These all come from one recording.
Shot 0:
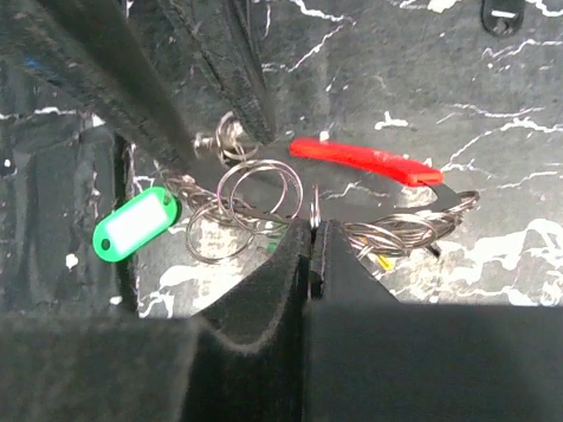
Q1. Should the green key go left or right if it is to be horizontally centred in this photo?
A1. right

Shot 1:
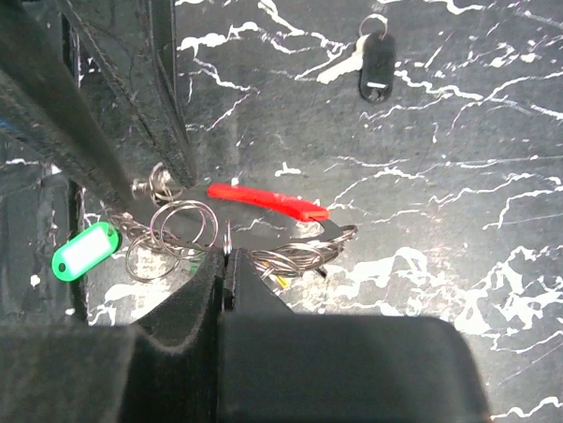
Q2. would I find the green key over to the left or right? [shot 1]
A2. left

